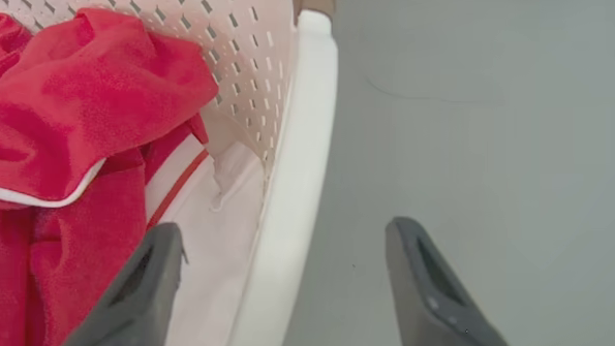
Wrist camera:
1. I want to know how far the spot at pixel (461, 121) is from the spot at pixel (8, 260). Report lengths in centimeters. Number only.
22.2
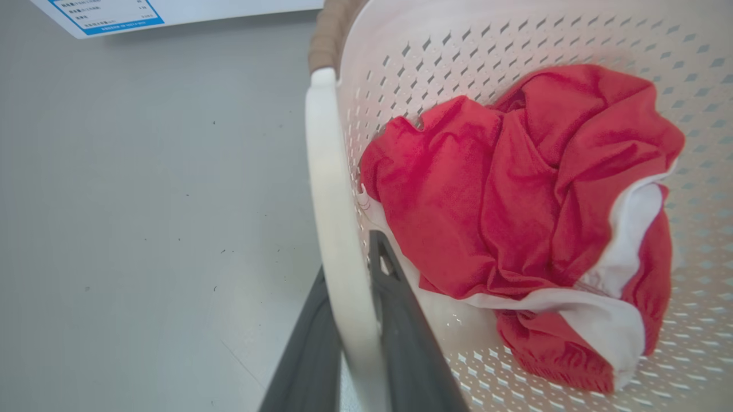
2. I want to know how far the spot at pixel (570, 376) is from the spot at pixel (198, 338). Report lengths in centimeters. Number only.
24.9
